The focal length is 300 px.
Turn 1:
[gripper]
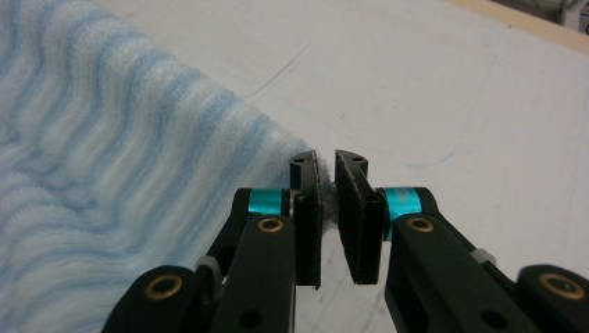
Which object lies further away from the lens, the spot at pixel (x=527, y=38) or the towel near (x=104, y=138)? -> The spot at pixel (x=527, y=38)
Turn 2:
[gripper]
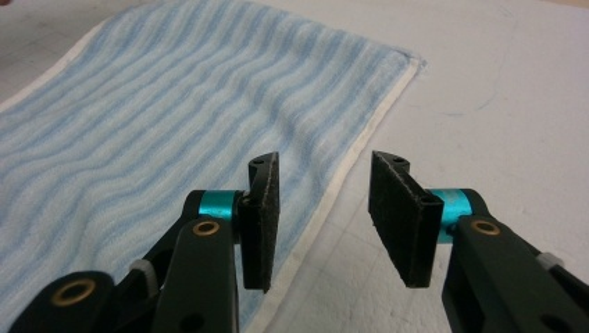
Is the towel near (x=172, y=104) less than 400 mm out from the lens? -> Yes
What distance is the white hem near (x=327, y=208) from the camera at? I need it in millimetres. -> 160 mm
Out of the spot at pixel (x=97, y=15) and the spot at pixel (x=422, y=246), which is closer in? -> The spot at pixel (x=422, y=246)
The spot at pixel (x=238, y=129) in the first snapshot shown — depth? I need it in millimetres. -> 112 mm
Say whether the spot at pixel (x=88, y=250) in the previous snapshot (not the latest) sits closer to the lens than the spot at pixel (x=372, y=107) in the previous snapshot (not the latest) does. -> Yes
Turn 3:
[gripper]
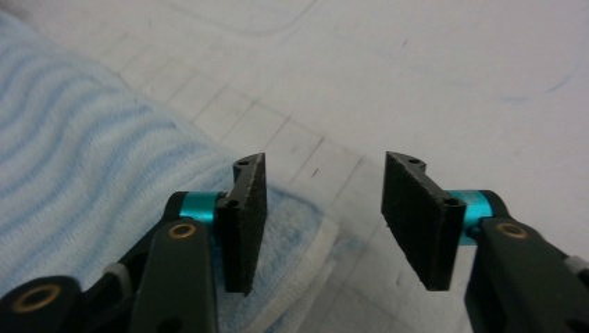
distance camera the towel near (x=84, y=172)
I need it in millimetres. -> 122 mm
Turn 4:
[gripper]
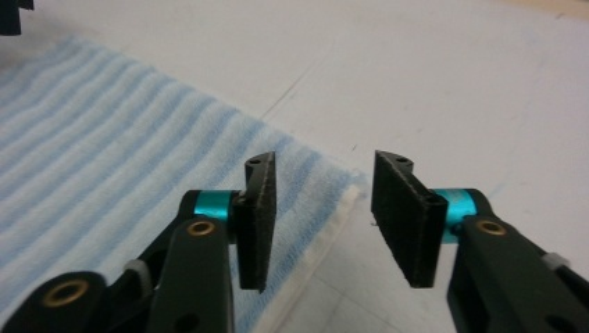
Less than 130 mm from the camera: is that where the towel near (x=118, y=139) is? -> No
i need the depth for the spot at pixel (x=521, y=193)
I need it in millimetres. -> 148 mm
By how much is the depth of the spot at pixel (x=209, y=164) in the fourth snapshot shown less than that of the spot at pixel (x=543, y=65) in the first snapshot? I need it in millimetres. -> 78 mm
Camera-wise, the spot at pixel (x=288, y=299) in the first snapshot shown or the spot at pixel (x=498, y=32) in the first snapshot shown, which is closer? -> The spot at pixel (x=288, y=299) in the first snapshot shown
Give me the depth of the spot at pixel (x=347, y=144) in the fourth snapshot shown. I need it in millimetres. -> 172 mm
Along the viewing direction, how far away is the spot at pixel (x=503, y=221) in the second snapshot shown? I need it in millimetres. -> 150 mm
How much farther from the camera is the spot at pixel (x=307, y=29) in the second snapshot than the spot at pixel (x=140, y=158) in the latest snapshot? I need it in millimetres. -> 94 mm
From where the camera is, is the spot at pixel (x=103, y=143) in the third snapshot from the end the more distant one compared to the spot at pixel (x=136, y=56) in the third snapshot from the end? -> No
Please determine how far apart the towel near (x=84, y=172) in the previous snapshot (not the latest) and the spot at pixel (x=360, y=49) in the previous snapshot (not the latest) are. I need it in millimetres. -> 141 mm
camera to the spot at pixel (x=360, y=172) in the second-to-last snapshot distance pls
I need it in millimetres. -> 128 mm
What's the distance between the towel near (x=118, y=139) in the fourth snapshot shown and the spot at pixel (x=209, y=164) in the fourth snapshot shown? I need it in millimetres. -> 64 mm
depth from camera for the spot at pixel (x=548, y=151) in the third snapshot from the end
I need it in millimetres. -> 174 mm
